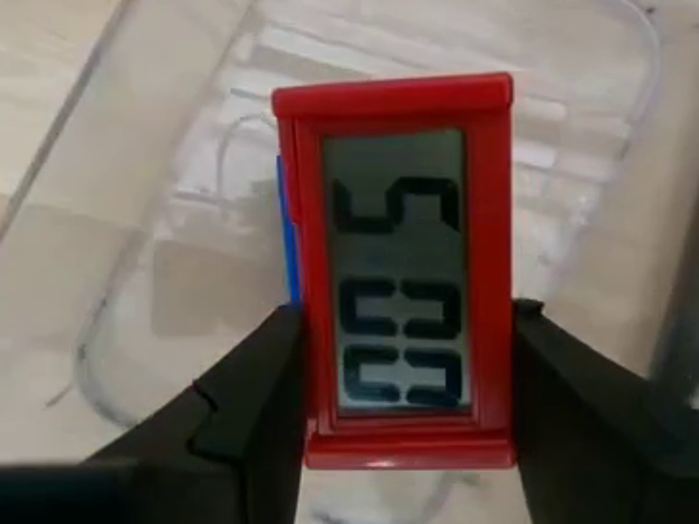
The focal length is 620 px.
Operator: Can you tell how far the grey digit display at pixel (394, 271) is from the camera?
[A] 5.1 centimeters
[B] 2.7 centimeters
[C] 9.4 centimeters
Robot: [C] 9.4 centimeters
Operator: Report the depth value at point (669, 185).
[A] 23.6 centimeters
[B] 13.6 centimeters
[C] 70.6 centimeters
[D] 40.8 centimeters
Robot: [A] 23.6 centimeters
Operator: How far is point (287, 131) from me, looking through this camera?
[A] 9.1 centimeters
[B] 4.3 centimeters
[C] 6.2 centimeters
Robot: [A] 9.1 centimeters
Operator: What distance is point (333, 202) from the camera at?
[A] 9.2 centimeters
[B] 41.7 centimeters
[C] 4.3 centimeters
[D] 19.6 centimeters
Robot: [A] 9.2 centimeters
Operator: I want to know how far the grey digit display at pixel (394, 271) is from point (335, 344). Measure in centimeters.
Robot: 1.5 centimeters
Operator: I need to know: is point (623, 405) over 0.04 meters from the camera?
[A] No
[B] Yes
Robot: [B] Yes
